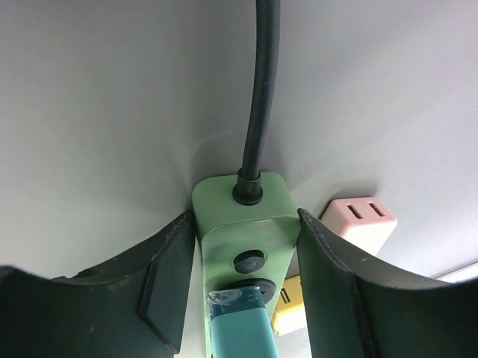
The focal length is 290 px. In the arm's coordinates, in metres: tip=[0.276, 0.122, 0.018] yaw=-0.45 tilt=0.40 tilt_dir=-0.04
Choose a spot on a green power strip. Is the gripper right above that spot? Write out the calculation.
Green power strip: at (233, 227)
Going straight down, the gripper lands at: (244, 216)
Gap right in the image ≈ -0.012 m
Gap up in the image ≈ 0.021 m (measured parallel to the ground, though from here the point appears below the landing spot)
Image right, in the arm's axes = (cos(yaw), sin(yaw)) = (cos(-0.45), sin(-0.45)) = (0.900, -0.435)
Image up, in the arm's axes = (-sin(yaw), cos(yaw)) = (0.435, 0.900)
Move = gap right · image right + gap up · image up = -0.012 · (0.900, -0.435) + 0.021 · (0.435, 0.900) = (-0.002, 0.024) m
Goal = tip + move = (0.276, 0.122) + (-0.002, 0.024) = (0.274, 0.146) m
Distance to move = √((-0.002)² + 0.024²) = 0.024 m
Lined up (within 0.02 m)? 0.024 ≥ 0.02, so no
